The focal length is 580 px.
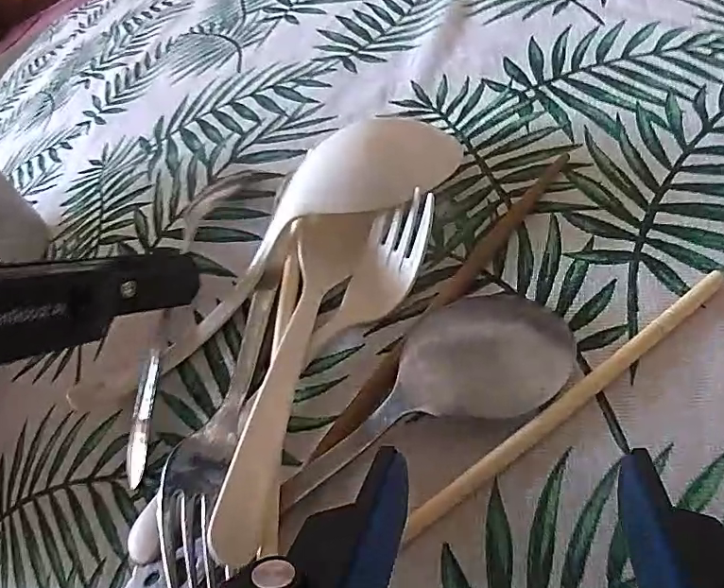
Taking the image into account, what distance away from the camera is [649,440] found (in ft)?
0.440

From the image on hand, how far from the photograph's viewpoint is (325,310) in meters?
0.195

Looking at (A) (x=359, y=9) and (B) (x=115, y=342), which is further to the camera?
(A) (x=359, y=9)

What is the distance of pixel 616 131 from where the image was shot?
199 millimetres

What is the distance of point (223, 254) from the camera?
0.766 feet

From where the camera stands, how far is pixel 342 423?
6.66 inches

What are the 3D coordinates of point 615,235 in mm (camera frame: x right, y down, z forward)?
(81, -19, 174)

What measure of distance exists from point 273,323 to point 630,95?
0.165 metres

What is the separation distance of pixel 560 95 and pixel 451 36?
0.082 metres

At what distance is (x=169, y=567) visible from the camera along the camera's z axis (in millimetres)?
148

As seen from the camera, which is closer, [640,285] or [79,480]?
[640,285]

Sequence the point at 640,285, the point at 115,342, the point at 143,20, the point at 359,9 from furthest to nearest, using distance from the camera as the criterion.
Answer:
the point at 143,20
the point at 359,9
the point at 115,342
the point at 640,285

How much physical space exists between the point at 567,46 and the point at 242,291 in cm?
18.0

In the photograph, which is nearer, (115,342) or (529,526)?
(529,526)

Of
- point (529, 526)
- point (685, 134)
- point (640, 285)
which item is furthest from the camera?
point (685, 134)

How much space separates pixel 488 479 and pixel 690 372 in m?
0.063

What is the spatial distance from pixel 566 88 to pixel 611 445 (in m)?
0.155

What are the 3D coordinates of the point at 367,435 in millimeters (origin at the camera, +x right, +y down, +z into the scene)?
(1, 40, 164)

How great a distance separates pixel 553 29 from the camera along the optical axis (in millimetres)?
254

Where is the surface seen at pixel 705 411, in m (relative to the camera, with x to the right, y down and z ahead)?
(0.089, 0.031, 0.132)

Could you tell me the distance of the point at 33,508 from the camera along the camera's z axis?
0.199 meters

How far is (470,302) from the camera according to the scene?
174 mm

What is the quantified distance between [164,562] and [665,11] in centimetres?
31.3
